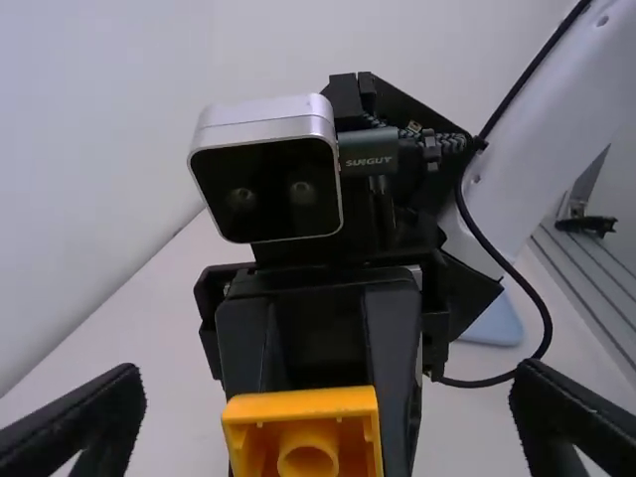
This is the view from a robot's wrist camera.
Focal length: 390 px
To bring the fingertips to the yellow block at pixel (312, 432), the gripper must move 0.004 m left, 0.008 m down and 0.008 m back.
